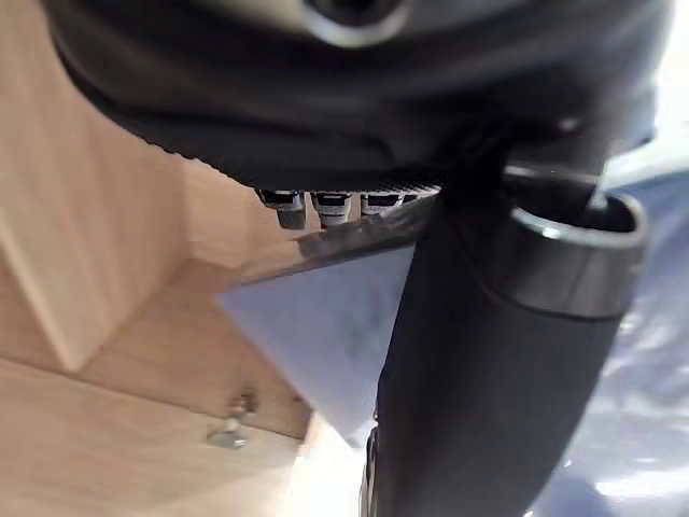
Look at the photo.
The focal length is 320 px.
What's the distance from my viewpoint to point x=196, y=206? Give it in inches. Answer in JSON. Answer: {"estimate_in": 27.8}
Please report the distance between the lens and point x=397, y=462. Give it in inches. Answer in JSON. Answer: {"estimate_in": 2.5}
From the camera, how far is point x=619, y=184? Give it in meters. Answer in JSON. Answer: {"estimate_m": 0.075}
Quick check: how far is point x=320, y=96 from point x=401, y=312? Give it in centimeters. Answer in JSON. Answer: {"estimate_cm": 3.9}
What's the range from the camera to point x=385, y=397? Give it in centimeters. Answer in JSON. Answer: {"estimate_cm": 6.5}
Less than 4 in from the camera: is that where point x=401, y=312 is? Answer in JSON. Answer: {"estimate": true}
